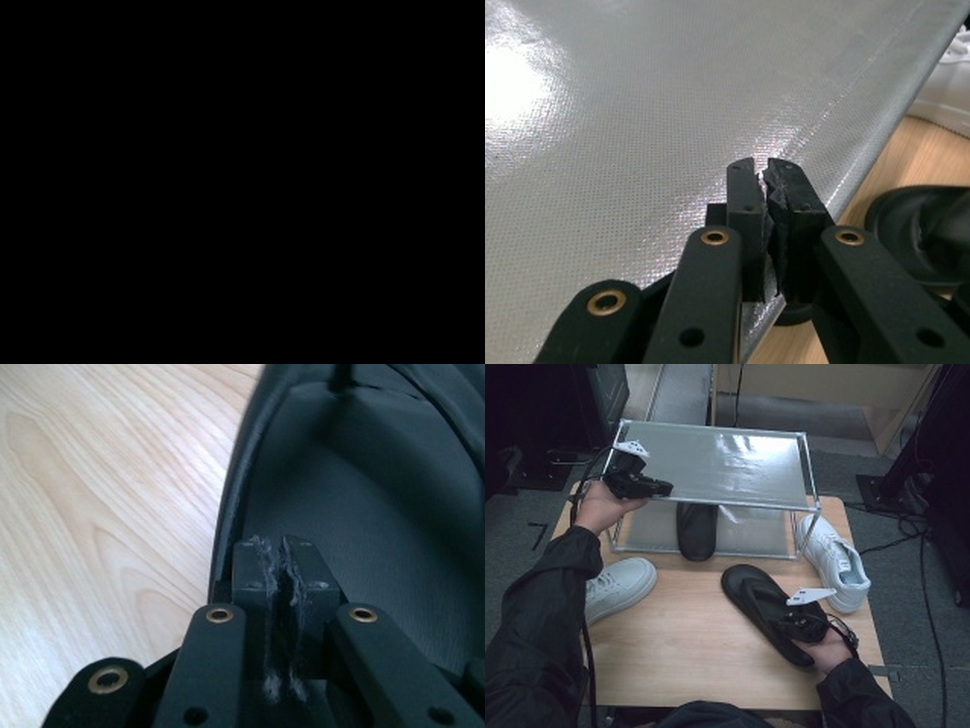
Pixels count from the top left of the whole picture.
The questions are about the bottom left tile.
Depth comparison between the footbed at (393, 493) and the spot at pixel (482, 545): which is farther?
the footbed at (393, 493)
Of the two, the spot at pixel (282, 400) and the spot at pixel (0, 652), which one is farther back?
the spot at pixel (282, 400)
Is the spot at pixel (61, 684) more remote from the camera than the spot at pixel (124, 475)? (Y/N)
N
